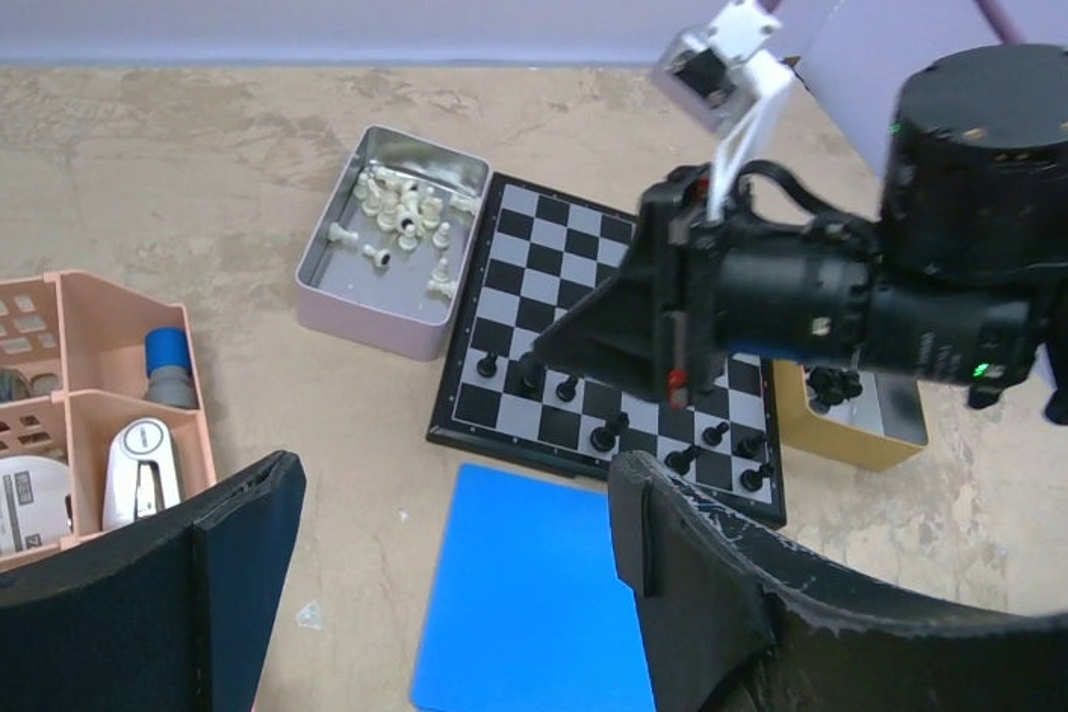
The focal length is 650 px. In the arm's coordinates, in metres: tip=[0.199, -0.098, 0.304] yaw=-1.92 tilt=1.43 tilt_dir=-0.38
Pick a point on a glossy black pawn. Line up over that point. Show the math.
Glossy black pawn: at (607, 433)
Spot straight below the gripper: (366, 668)
Offset right in the picture ≈ 0.157 m
Offset up in the picture ≈ 0.164 m
Picture right, in the arm's axes = (cos(yaw), sin(yaw)) = (cos(-1.92), sin(-1.92)) = (-0.342, -0.940)
Picture up, in the arm's axes = (-sin(yaw), cos(yaw)) = (0.940, -0.342)
Move = offset right × picture right + offset up × picture up = 0.157 × (-0.342, -0.940) + 0.164 × (0.940, -0.342) = (0.100, -0.204) m
Goal = tip + move = (0.199, -0.098) + (0.100, -0.204) = (0.299, -0.302) m
Length of the move = √(0.100² + (-0.204)²) = 0.227 m
Lined up before the move (within 0.02 m)? 0.227 ≥ 0.02, so no
